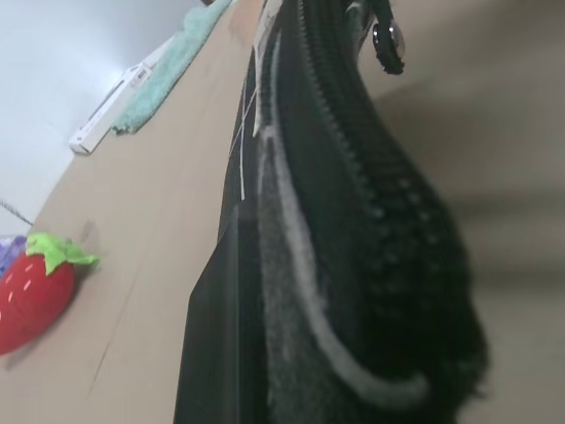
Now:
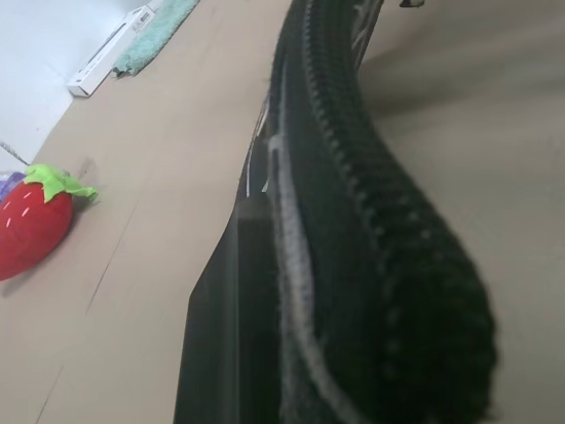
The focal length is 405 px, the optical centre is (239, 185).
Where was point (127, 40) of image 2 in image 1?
[126, 97]
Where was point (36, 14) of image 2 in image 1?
[37, 77]
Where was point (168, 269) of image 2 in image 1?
[170, 349]
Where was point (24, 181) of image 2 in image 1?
[25, 252]
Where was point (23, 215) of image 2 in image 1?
[24, 288]
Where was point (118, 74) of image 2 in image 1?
[117, 132]
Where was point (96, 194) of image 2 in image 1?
[97, 261]
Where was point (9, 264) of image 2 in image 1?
[12, 338]
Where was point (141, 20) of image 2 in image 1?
[138, 77]
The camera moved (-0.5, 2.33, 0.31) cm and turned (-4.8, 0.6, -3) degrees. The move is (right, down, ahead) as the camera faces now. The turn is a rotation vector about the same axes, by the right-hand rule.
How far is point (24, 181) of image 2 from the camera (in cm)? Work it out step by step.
Match in image 1: (25, 252)
Lens distortion: small
Without the rotation = (25, 252) rotated by (4.8, -0.6, 3) degrees = (19, 207)
Shift in y = 207 − 181 = 26 px
Pixels from centre = 207 − 185 = 22 px
Depth = (focal length × move down − pixels from centre × move ahead) / shift = (405 × 2.33 − 22 × 0.31) / 26 = (943.65 − 6.82) / 26 = 936.83 / 26 = 36.0 cm
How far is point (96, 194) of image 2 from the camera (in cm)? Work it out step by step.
Match in image 1: (97, 261)
Lens distortion: small
Without the rotation = (97, 261) rotated by (4.8, -0.6, 3) degrees = (91, 219)
Shift in y = 219 − 194 = 25 px
Pixels from centre = 219 − 185 = 34 px
Depth = (focal length × move down − pixels from centre × move ahead) / shift = (405 × 2.33 − 34 × 0.31) / 25 = (943.65 − 10.54) / 25 = 933.11 / 25 = 37.3 cm
